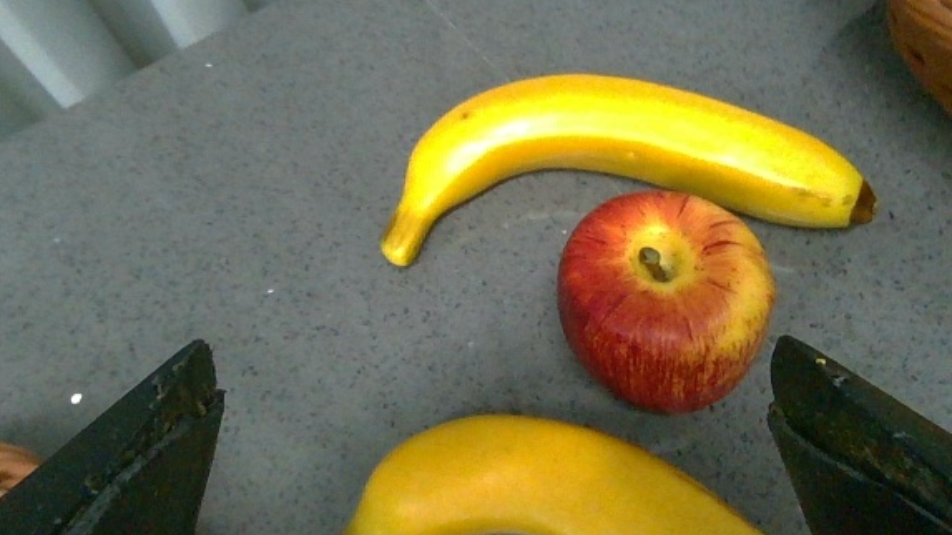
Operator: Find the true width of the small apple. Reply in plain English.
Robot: To fit around the small apple, the fingers should spread 6.3 cm.
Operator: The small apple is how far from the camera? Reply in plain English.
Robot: From the viewpoint of this photo, the small apple is 20.9 cm away.
